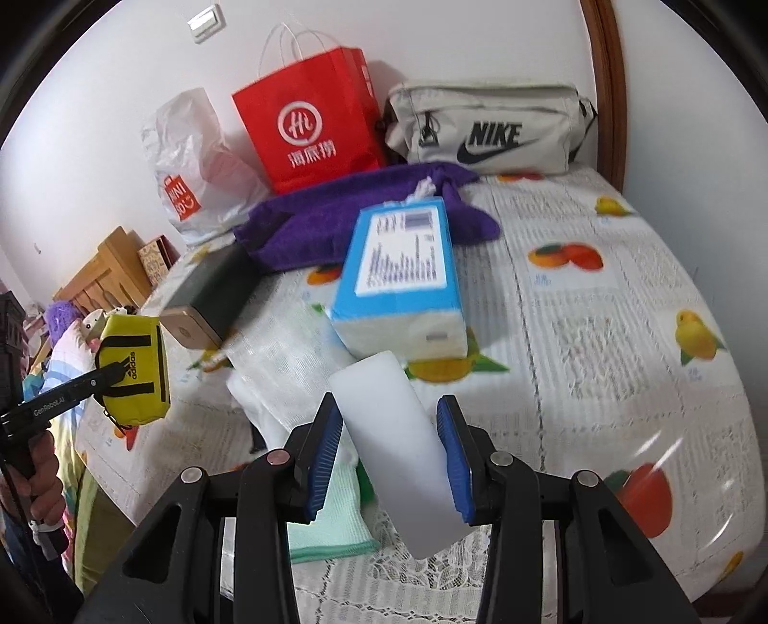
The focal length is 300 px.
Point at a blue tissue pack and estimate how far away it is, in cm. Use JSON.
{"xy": [398, 302], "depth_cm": 19.3}
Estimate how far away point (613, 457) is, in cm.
13.5
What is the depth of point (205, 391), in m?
0.26
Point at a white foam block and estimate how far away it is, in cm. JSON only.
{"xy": [398, 445], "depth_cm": 10.1}
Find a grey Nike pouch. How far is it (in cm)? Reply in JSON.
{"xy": [489, 126], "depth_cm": 37.0}
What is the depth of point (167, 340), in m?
0.34
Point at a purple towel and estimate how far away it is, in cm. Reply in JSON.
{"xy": [302, 228], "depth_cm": 43.2}
